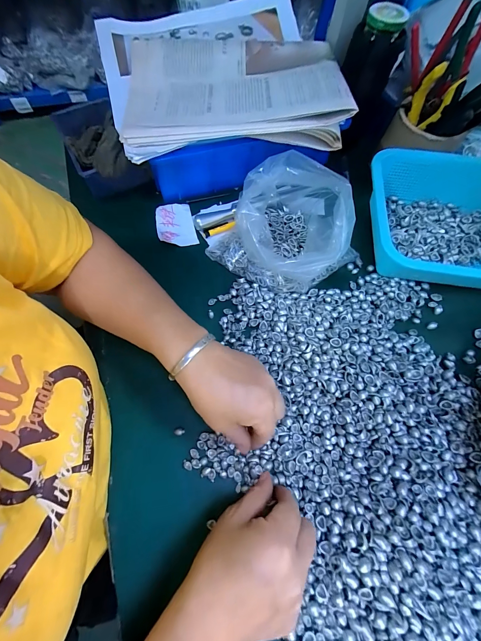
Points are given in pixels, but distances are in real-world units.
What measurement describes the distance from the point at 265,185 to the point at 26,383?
12.83 inches

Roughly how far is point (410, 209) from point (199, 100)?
1.101 feet

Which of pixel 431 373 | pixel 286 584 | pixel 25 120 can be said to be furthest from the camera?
pixel 25 120

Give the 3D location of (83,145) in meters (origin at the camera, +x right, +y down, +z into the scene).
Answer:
(-0.222, -0.248, 0.375)

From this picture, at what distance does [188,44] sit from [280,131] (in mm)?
220

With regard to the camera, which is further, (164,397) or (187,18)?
(187,18)

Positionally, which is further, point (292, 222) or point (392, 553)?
point (292, 222)

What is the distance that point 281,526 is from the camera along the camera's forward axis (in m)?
0.221

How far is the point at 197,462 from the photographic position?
0.295 meters

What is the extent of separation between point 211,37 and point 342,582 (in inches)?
26.74

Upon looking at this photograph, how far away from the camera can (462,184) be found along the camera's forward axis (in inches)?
15.93

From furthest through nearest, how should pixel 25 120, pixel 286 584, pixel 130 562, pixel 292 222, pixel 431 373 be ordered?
pixel 25 120 → pixel 292 222 → pixel 431 373 → pixel 130 562 → pixel 286 584

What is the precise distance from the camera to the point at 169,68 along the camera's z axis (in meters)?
0.364

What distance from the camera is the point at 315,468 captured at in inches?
11.83

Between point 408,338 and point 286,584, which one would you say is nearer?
point 286,584

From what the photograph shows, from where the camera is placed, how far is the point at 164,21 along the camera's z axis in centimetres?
39.5

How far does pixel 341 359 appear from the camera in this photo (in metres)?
0.336

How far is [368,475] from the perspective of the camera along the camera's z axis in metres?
0.299

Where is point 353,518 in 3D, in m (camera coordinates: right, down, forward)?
(0.104, 0.182, 0.278)

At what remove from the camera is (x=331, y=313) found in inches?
13.99

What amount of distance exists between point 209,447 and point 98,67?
2306 mm

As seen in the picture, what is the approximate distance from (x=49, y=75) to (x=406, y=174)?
7.307ft

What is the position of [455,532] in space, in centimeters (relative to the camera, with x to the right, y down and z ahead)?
(19.5, 19.1, 27.7)
